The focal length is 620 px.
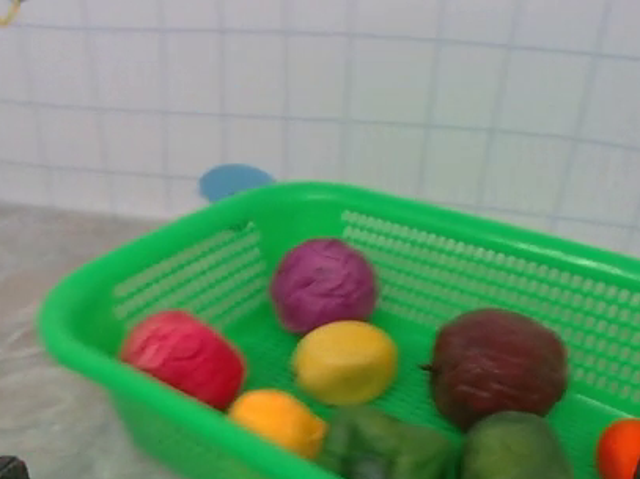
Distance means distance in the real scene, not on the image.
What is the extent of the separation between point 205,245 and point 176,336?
10.0 cm

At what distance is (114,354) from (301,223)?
0.592 feet

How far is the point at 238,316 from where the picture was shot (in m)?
0.461

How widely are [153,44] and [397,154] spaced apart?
26.5cm

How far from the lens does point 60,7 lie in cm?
61.9

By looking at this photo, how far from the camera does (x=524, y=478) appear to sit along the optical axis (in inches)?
10.83

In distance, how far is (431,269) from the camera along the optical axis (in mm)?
434

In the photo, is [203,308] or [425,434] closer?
[425,434]

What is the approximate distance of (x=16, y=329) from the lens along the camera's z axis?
471 millimetres

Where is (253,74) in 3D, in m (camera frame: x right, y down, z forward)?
(-0.065, -0.161, 0.607)

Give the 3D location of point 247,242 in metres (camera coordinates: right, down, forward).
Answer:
(-0.054, 0.003, 0.464)

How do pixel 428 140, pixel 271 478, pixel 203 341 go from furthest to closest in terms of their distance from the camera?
pixel 428 140, pixel 203 341, pixel 271 478

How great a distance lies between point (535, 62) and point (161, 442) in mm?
440

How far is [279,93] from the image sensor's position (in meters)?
0.609

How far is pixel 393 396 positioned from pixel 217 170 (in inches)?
13.81

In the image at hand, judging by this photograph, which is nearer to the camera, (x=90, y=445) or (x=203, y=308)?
(x=90, y=445)

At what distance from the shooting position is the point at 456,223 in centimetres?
42.8

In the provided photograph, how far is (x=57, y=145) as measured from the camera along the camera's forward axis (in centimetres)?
68.9

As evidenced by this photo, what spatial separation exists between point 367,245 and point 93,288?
0.202 m

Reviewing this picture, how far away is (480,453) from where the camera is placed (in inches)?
11.49

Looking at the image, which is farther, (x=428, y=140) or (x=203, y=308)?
(x=428, y=140)

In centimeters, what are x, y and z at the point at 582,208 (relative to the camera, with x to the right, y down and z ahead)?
(25.1, -3.0, 59.1)

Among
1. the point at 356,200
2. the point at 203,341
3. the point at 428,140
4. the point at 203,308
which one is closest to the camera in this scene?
the point at 203,341
